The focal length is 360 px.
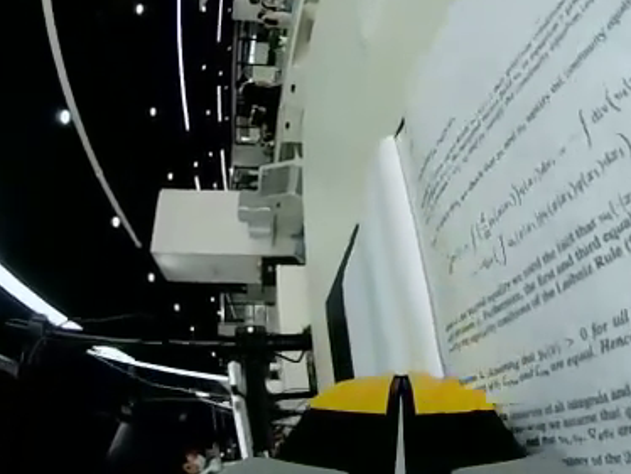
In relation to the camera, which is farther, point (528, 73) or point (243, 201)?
point (243, 201)

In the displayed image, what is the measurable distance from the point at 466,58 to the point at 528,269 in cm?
6.5

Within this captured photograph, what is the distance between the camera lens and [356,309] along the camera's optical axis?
257 millimetres

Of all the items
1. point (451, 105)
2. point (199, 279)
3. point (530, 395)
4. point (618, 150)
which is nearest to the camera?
point (618, 150)

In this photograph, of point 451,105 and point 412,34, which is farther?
point 412,34

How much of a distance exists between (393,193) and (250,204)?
365.2 centimetres

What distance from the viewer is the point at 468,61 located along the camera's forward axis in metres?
0.089

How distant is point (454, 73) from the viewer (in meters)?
0.097

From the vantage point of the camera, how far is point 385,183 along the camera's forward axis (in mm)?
161

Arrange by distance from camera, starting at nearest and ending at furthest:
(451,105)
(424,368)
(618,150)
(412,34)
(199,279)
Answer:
1. (618,150)
2. (451,105)
3. (424,368)
4. (412,34)
5. (199,279)

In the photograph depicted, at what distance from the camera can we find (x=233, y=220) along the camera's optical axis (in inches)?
172.86

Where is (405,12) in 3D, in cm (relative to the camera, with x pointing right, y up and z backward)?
(4.6, 13.0, -17.1)

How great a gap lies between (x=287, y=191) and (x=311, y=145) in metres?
2.750

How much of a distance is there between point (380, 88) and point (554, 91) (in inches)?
6.91

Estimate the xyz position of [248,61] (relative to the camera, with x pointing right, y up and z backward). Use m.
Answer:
(-1.201, 2.800, -5.257)

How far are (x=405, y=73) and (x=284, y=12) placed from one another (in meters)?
5.807

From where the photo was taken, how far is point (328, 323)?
1.319 ft

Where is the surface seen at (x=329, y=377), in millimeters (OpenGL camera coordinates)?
(12, -173, -417)

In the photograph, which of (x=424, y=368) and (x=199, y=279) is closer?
(x=424, y=368)

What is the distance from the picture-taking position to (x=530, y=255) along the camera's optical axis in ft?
0.215

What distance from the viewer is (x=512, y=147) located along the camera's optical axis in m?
0.072

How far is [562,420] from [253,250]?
4.241m

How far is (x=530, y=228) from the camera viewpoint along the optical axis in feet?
0.215
